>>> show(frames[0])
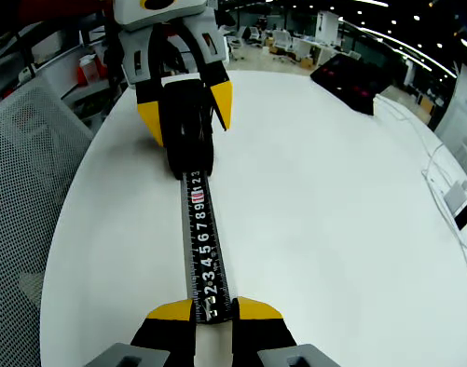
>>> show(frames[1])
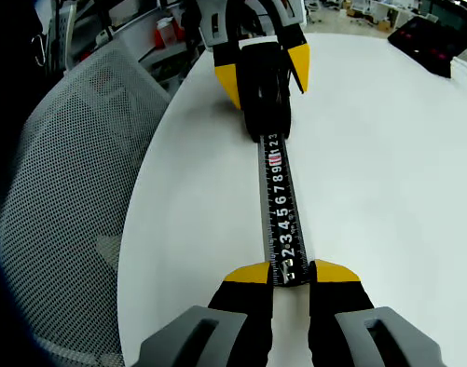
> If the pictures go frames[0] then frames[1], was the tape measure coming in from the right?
no
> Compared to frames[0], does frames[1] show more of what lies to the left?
yes
